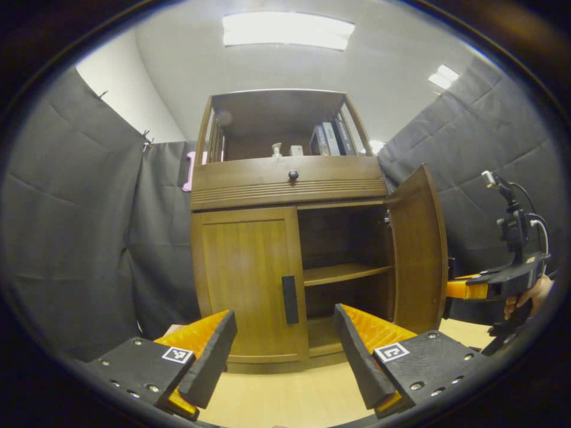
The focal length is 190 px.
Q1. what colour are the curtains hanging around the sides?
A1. they're a dark grey or black.

Q2. Estimate the true distance between the point at [300, 339] and the point at [189, 294]. Use inches.
A2. 30.7 inches.

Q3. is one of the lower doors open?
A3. yes, the one on the right is swung open.

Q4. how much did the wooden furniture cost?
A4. can't tell from a photo

